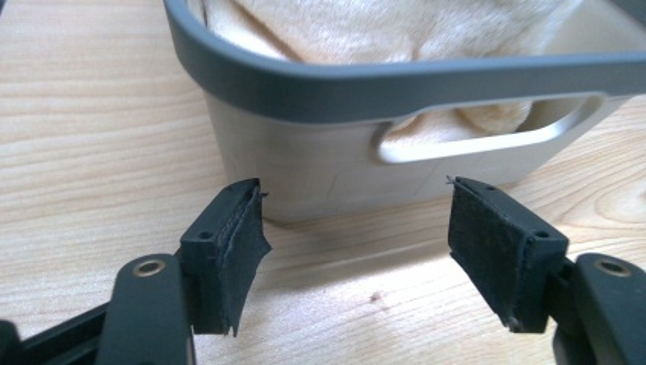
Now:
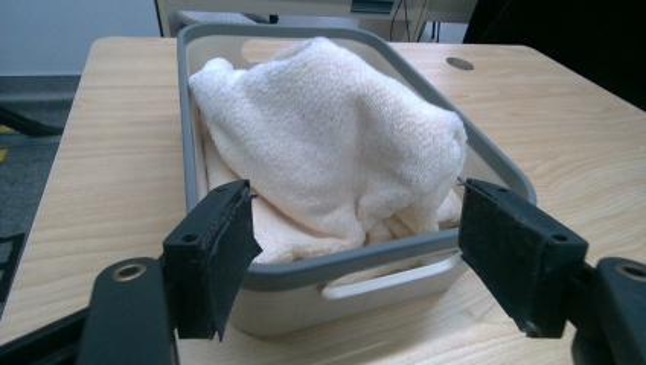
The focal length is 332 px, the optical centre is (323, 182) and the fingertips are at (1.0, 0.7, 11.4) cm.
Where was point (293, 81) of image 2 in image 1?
out of view
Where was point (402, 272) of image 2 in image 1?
[485, 138]
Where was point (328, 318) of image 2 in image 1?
[370, 204]
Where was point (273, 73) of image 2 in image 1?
out of view
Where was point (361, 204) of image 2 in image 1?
[423, 52]
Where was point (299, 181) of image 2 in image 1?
[340, 6]
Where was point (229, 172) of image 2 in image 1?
[236, 10]
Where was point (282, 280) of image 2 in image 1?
[324, 98]
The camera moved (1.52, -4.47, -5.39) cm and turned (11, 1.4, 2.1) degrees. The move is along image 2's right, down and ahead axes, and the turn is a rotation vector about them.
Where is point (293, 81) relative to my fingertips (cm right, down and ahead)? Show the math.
In image 1: out of view, so can't triangulate
Depth ≈ 18.5 cm
Right of the camera = (x − centre x) × depth ÷ focal length = (293 − 323) × 18.5 ÷ 332 = -1.7 cm
Down from the camera = (y − centre y) × depth ÷ focal length = (81 − 182) × 18.5 ÷ 332 = -5.6 cm
Offset = (right, down, depth) − fingertips = (-1.7, -5.6, 18.5) − (1.0, 0.7, 11.4) = (-2.7, -6.3, 7.1) cm
Would closing now pinch that exact spot? no
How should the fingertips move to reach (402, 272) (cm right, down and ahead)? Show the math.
In image 1: (485, 138)
Lens distortion: small
Corrected for the turn = (485, 138) rotated by (-11, -1.4, -2.1) degrees = (473, 197)
Disparity in y = 197 − 272 = -75 px
Pixels from centre = 197 − 182 = 15 px
Depth = (focal length × move down − pixels from centre × move ahead) ÷ disparity = (332 × (-4.47) − 15 × (-5.39)) ÷ (-75) = (-1484.04 − (-80.85)) ÷ (-75) = -1403.19 ÷ (-75) = 18.7 cm
Right of the camera = (x − centre x) × depth ÷ focal length = (402 − 323) × 18.7 ÷ 332 = 4.4 cm
Down from the camera = (y − centre y) × depth ÷ focal length = (272 − 182) × 18.7 ÷ 332 = 5.1 cm
Offset = (right, down, depth) − fingertips = (4.4, 5.1, 18.7) − (1.0, 0.7, 11.4) = (3.4, 4.4, 7.3) cm
Would closing now pinch that exact spot? no
